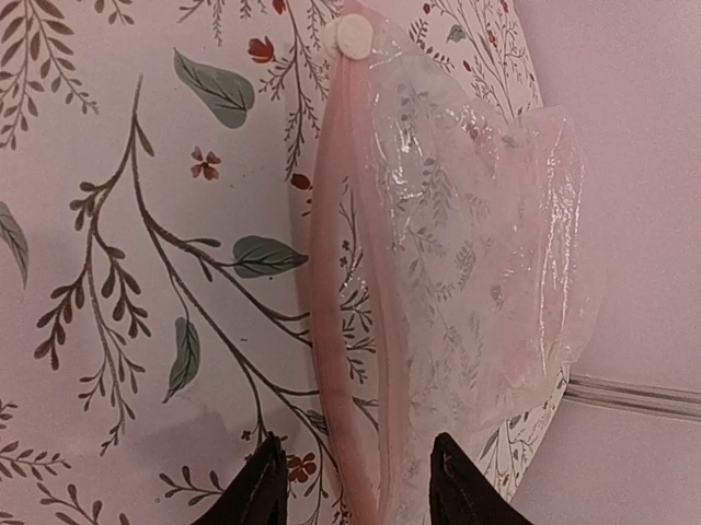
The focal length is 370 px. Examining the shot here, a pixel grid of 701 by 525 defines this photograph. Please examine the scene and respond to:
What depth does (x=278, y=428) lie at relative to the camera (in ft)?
0.434

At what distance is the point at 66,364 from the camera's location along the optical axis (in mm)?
81

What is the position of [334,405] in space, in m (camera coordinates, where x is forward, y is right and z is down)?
(0.152, -0.008, 0.062)

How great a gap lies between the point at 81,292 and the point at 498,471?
0.364 meters

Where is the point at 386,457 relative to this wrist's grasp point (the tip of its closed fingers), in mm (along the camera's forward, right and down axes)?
(85, 17, 53)

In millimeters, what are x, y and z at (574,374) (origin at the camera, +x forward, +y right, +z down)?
(498, 351, 181)

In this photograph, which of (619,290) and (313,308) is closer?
(313,308)

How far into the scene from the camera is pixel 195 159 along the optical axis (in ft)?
0.352

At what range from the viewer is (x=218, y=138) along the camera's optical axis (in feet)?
0.367

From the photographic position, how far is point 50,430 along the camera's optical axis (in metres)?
0.076

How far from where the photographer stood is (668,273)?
335mm

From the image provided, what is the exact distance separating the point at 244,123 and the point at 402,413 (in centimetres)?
15.8

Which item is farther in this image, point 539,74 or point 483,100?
point 539,74

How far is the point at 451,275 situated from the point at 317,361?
102mm

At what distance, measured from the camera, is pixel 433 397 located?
205mm

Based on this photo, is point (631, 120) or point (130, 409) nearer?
point (130, 409)

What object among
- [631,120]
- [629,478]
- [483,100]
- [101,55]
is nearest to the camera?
[101,55]

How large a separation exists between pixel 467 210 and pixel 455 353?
0.088 m

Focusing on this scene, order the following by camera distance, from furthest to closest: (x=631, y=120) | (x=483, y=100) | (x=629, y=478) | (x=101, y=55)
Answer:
1. (x=629, y=478)
2. (x=631, y=120)
3. (x=483, y=100)
4. (x=101, y=55)

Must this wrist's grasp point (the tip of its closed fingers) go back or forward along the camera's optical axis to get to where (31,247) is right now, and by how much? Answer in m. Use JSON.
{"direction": "back", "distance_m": 0.019}

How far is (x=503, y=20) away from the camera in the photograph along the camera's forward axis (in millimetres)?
273

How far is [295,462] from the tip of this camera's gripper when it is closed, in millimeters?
60

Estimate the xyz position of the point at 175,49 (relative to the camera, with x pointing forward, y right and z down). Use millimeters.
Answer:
(98, -57, -68)

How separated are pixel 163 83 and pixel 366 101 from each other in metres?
0.090

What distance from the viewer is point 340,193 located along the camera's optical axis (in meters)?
0.149

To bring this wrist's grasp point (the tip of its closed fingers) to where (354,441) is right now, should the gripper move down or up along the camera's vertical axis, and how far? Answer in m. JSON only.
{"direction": "down", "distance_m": 0.033}

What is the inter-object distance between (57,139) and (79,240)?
29 millimetres
